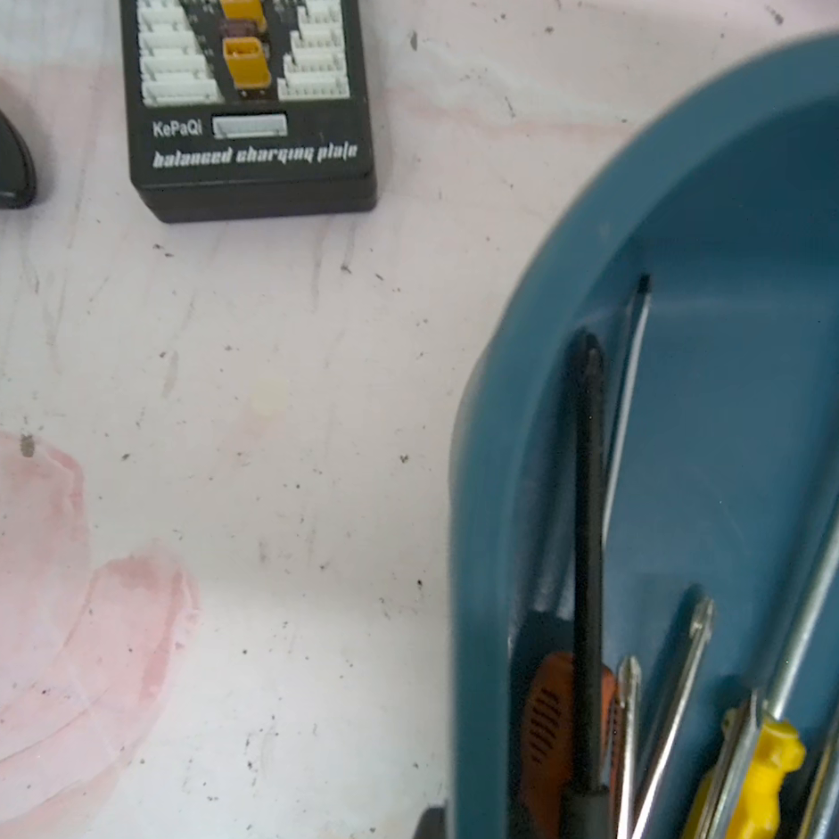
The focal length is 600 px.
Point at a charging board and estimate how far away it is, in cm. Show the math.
Location: (251, 102)
Opposite edges: (125, 102), (367, 90)
Size in the image = √((367 − 125)² + (102 − 90)²) = 242 px
Physical size ≈ 6.9 cm
Distance from the camera = focal length × physical size / size in the image = 600 × 6.9 / 242 = 17.1 cm
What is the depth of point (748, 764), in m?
0.149
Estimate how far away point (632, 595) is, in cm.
14.7
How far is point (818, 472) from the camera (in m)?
0.147
